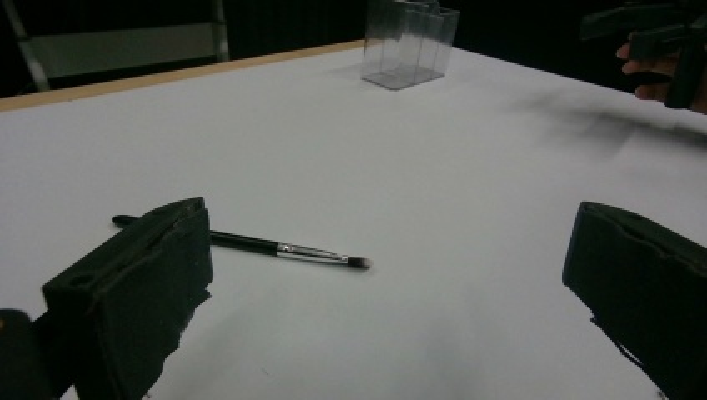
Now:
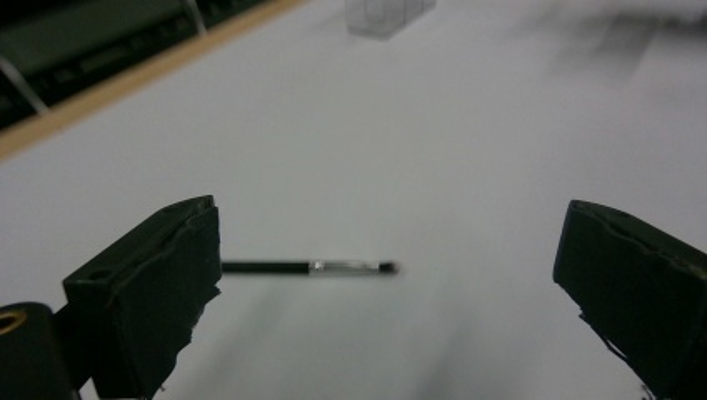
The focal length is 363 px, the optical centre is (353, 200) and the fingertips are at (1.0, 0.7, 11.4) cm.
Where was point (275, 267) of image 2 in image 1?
[241, 240]
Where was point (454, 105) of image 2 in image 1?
[450, 150]
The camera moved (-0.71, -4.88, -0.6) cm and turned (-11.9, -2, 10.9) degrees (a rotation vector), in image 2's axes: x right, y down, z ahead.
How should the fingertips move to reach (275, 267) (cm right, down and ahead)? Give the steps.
Same point in image 1: (241, 240)
Lens distortion: small
With the camera's turn undone = (241, 240) rotated by (11.9, 2, -10.9) degrees = (258, 184)
Parallax in y = 184 - 267 = -83 px
Pixels from centre = 184 - 200 = -16 px
Depth = (focal length * move down - pixels from centre * move ahead) / parallax = (363 * (-4.88) - (-16) * (-0.6)) / (-83) = (-1771.44 - 9.6) / (-83) = -1781.04 / (-83) = 21.5 cm
Right of the camera = (x - centre x) * depth / focal length = (275 - 353) * 21.5 / 363 = -4.6 cm
Down from the camera = (y - centre y) * depth / focal length = (267 - 200) * 21.5 / 363 = 4.0 cm
From the fingertips = (right, down, depth) - fingertips = (-4.6, 4.0, 21.5) - (1.0, 0.7, 11.4) = (-5.6, 3.3, 10.1) cm
Would the fingertips close on that exact spot? no
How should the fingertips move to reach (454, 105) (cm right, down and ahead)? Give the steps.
Same point in image 1: (450, 150)
Lens distortion: small
With the camera's turn undone = (450, 150) rotated by (11.9, 2, -10.9) degrees = (450, 49)
Parallax in y = 49 - 105 = -56 px
Pixels from centre = 49 - 200 = -151 px
Depth = (focal length * move down - pixels from centre * move ahead) / parallax = (363 * (-4.88) - (-151) * (-0.6)) / (-56) = (-1771.44 - 90.6) / (-56) = -1862.04 / (-56) = 33.3 cm
Right of the camera = (x - centre x) * depth / focal length = (454 - 353) * 33.3 / 363 = 9.3 cm
Down from the camera = (y - centre y) * depth / focal length = (105 - 200) * 33.3 / 363 = -8.7 cm
From the fingertips = (right, down, depth) - fingertips = (9.3, -8.7, 33.3) - (1.0, 0.7, 11.4) = (8.3, -9.4, 21.9) cm
Would the fingertips close on that exact spot? no
